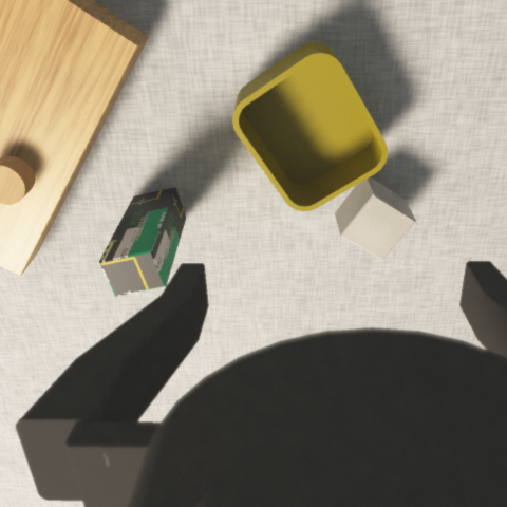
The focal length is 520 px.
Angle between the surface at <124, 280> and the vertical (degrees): 90
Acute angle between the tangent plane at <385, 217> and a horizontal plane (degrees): 0
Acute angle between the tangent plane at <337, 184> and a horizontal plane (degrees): 89
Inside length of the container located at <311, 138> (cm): 6.5
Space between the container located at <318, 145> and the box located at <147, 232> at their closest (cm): 5.7
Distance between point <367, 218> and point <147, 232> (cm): 12.1
